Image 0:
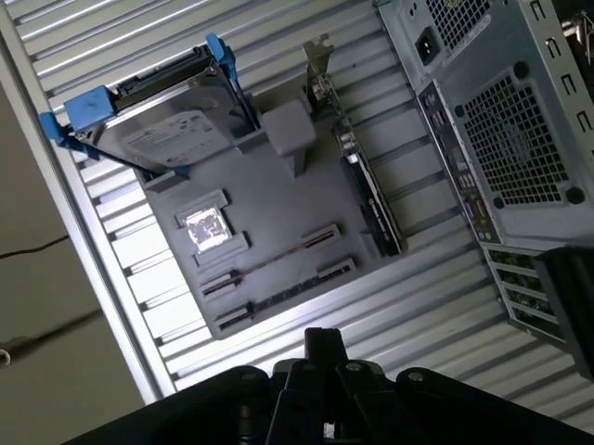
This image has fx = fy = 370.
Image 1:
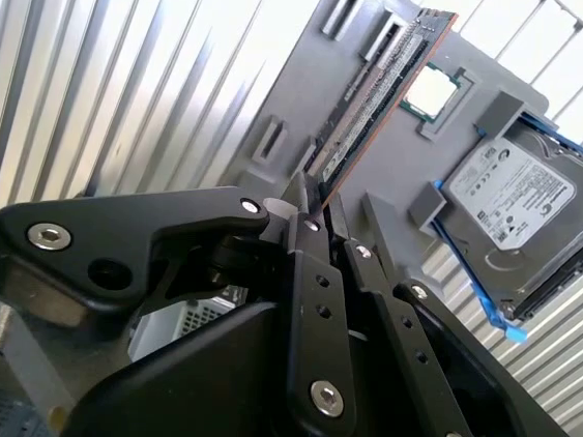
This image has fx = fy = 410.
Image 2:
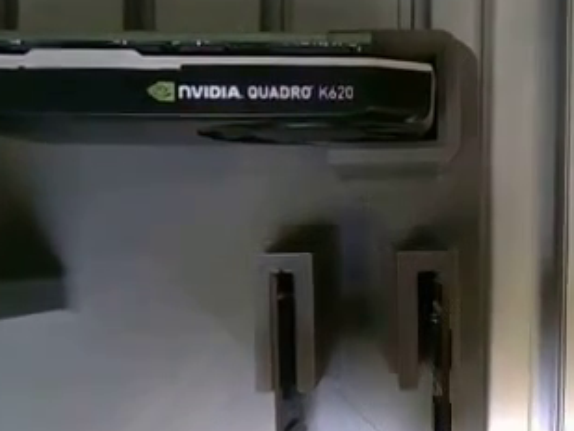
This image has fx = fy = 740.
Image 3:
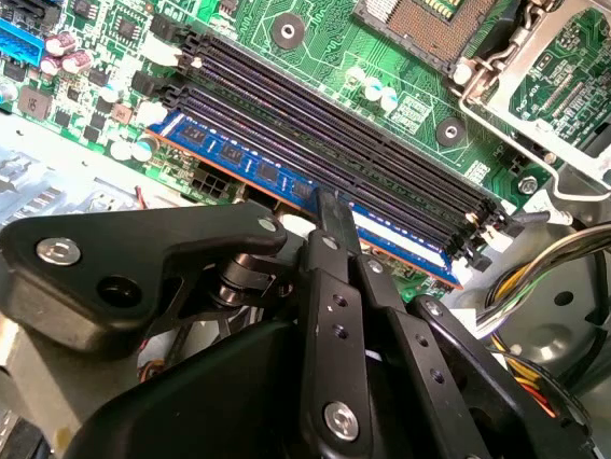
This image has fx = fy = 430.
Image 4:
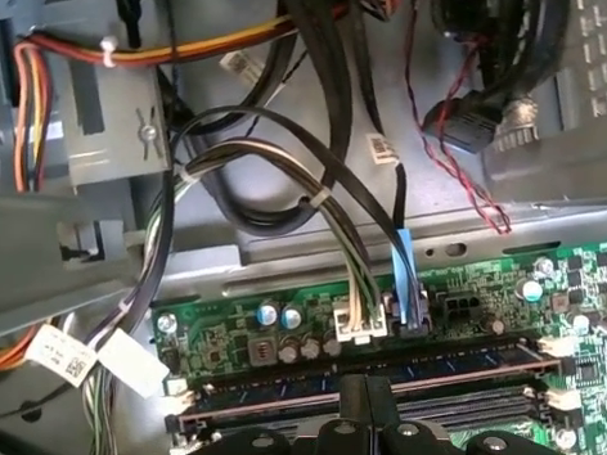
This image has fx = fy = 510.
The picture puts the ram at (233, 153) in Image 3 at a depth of seventeen centimetres.
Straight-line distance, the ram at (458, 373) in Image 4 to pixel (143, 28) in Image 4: sixteen centimetres.
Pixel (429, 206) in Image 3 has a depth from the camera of nineteen centimetres.
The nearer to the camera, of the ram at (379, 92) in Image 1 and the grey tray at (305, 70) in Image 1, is the ram.
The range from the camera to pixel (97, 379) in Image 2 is twenty-one centimetres.
